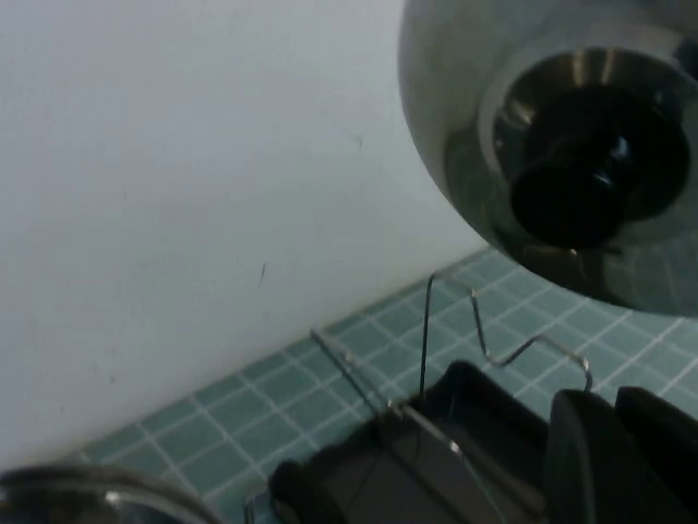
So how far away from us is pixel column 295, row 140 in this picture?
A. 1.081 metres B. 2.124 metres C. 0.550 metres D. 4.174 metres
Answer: C
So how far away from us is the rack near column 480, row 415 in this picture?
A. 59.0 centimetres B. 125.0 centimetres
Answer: A
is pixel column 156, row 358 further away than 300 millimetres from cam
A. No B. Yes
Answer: B
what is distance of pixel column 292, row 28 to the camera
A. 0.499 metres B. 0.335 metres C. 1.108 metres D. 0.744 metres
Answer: A
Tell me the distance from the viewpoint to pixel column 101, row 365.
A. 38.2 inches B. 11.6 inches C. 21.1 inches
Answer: C
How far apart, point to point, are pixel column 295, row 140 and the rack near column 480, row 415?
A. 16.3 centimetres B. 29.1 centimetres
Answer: B
